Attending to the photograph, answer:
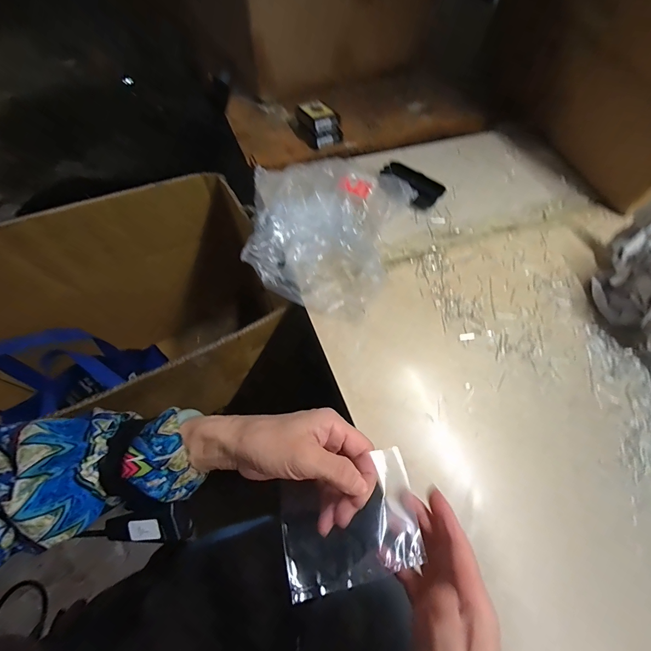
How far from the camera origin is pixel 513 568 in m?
0.313

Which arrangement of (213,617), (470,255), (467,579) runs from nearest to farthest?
1. (467,579)
2. (213,617)
3. (470,255)

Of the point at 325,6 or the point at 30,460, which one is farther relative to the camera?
the point at 325,6

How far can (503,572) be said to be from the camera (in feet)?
1.018

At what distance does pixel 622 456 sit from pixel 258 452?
0.403m

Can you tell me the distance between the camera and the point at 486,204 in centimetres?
56.5

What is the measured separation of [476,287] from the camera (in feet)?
1.567

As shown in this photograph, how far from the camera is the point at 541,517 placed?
1.119 feet

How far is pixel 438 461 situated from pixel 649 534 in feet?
0.705

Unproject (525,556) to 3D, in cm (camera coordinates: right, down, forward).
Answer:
(19.4, 22.3, 32.1)

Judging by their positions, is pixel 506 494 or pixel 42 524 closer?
pixel 42 524

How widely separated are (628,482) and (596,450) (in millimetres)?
40

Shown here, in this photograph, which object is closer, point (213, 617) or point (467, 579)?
point (467, 579)

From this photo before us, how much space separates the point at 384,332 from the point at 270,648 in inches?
15.57

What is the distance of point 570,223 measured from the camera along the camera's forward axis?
55.3cm

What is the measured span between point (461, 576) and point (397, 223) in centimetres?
45.6

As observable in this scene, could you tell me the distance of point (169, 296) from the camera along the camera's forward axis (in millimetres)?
809

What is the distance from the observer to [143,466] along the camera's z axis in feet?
0.824

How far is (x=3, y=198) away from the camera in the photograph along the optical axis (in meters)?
1.437

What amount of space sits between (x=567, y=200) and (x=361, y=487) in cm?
62.5

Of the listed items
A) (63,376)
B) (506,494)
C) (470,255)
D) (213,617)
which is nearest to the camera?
(506,494)

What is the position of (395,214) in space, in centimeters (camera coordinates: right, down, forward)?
(11.3, -18.0, 53.7)

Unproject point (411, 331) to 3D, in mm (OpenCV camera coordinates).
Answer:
(114, 8, 440)
